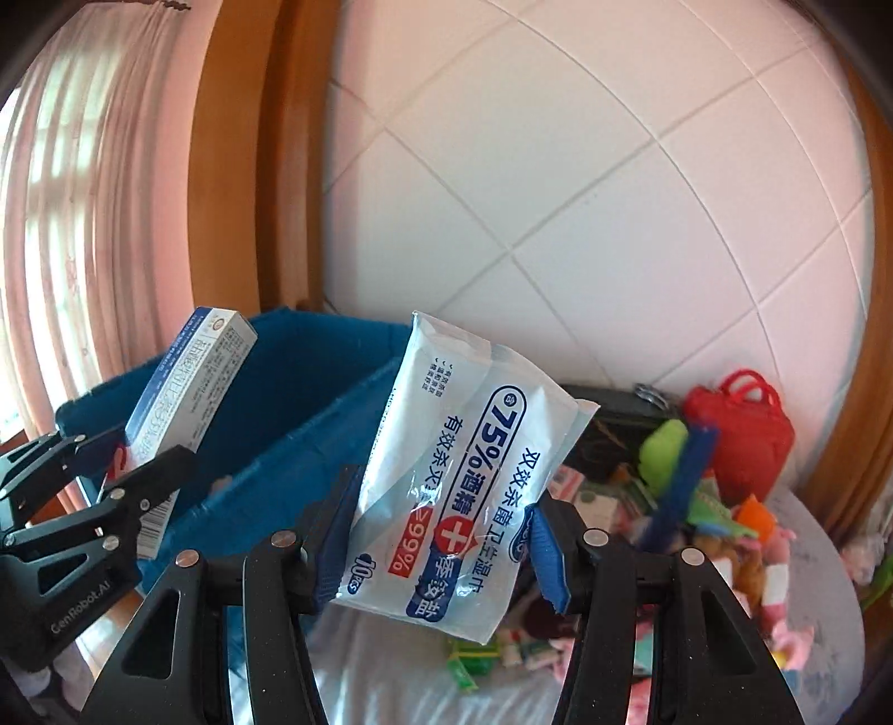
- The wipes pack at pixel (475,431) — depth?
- 0.101 metres
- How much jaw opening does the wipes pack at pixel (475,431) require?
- 0.051 metres
